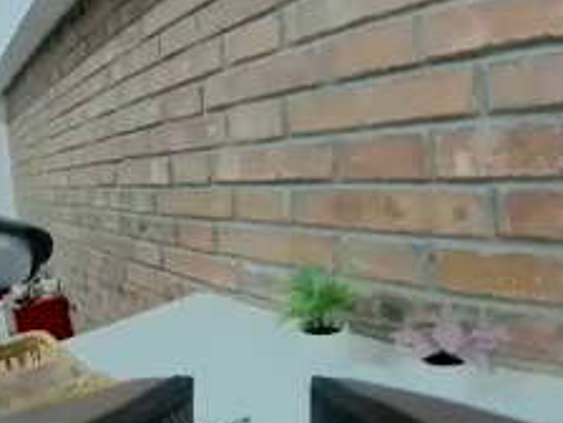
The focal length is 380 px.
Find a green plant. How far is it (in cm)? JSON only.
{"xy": [315, 298], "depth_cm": 38.0}
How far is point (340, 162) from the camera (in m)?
0.438
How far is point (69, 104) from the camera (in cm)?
104.9
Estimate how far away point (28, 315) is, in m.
1.214
